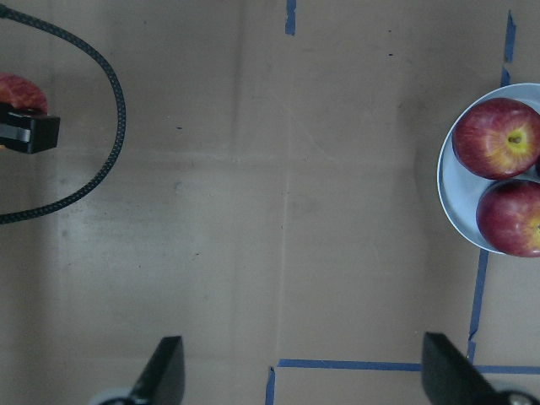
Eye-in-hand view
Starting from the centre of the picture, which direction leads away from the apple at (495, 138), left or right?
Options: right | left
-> left
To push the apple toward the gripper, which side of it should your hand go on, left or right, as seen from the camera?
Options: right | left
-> right
